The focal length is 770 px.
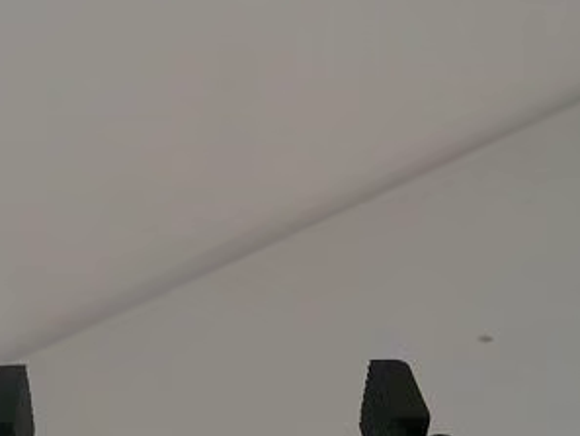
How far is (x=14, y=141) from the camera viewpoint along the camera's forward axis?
350mm

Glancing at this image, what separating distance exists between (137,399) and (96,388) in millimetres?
23

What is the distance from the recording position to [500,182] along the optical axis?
0.526 meters

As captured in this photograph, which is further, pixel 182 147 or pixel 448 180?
pixel 448 180

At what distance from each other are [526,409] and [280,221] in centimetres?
20.3

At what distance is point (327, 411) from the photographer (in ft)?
1.061

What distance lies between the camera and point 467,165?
0.552 m

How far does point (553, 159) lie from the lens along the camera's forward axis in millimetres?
555

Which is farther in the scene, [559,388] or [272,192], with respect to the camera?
[272,192]

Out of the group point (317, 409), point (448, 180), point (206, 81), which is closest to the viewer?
point (317, 409)

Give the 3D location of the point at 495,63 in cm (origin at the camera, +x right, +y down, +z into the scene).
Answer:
(13.7, -10.4, 56.7)

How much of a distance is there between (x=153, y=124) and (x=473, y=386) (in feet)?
0.657

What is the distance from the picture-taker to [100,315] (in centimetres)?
41.4

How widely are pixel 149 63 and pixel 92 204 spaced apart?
0.248ft

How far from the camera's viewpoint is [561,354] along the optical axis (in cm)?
35.8

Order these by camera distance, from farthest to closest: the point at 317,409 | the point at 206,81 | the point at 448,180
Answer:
the point at 448,180 > the point at 206,81 > the point at 317,409

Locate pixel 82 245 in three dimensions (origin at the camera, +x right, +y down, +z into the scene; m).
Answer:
(-0.108, 0.014, 0.393)

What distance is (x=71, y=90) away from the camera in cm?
36.1

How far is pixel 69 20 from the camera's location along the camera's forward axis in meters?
0.350

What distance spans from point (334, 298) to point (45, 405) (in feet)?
0.517

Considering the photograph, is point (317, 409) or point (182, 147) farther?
point (182, 147)

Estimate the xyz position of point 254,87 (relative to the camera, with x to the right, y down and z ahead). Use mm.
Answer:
(-21, -71, 434)

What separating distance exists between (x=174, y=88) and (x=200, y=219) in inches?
3.09
